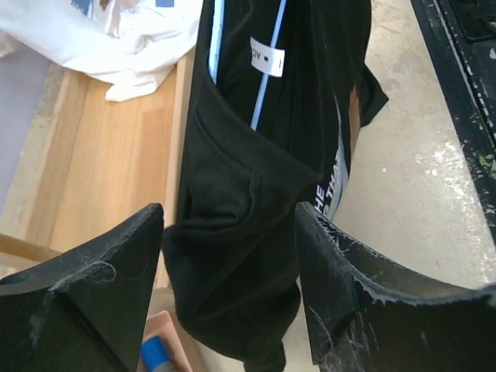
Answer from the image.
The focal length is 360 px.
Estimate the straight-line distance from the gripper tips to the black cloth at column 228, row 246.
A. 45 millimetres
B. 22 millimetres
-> B
